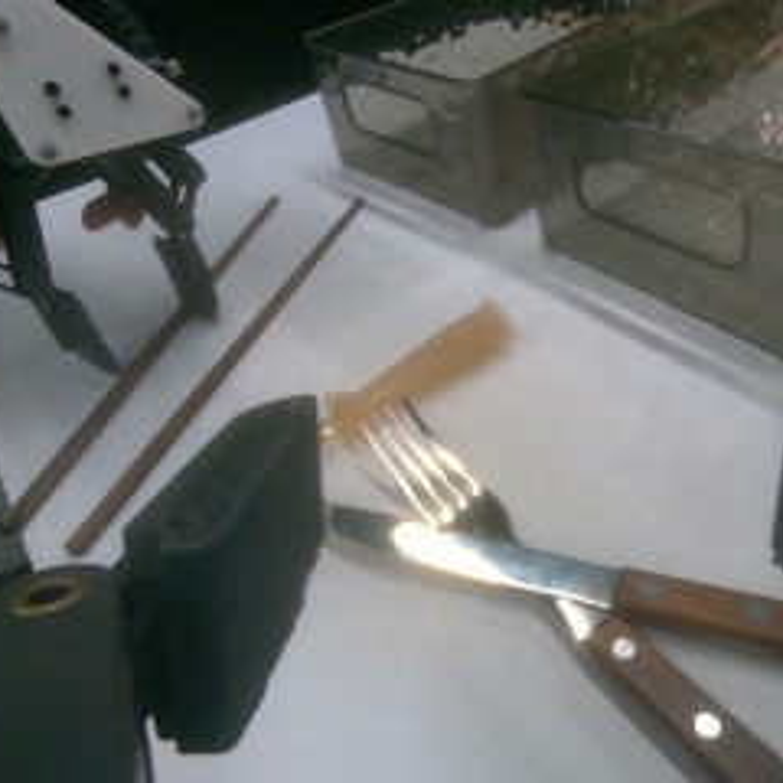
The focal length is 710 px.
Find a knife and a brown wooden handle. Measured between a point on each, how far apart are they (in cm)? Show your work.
Knife: at (598, 595), depth ≈ 19.7 cm
Brown wooden handle: at (752, 621), depth ≈ 18.1 cm
Offset across the image ≈ 3.7 cm
Depth offset = 19.7 − 18.1 = 1.6 cm
Total distance = √(offset across the image² + depth offset²) = √(3.7² + 1.6²) = 4.0 cm
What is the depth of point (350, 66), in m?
0.38
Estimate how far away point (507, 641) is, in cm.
20.0
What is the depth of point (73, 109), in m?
0.24
